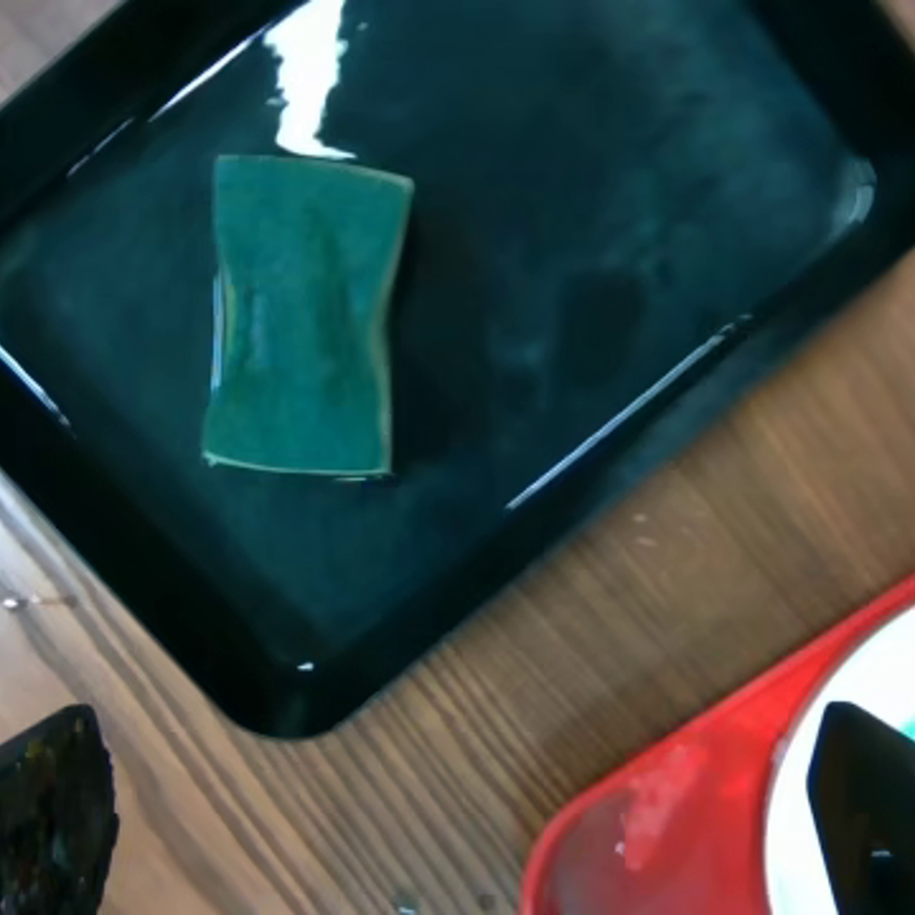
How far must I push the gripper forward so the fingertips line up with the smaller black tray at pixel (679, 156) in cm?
20.8

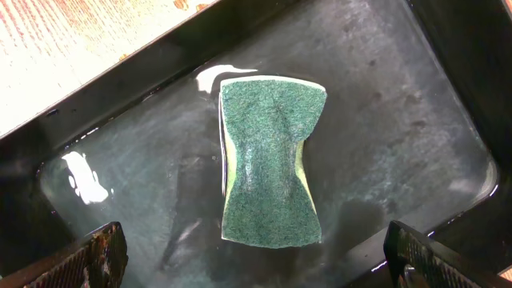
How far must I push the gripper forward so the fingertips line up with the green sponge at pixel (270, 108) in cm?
4.9

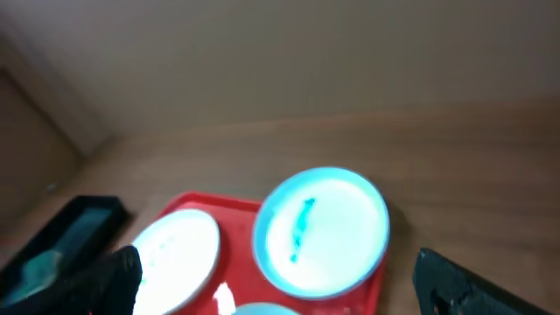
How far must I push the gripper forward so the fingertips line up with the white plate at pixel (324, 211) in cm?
26.6

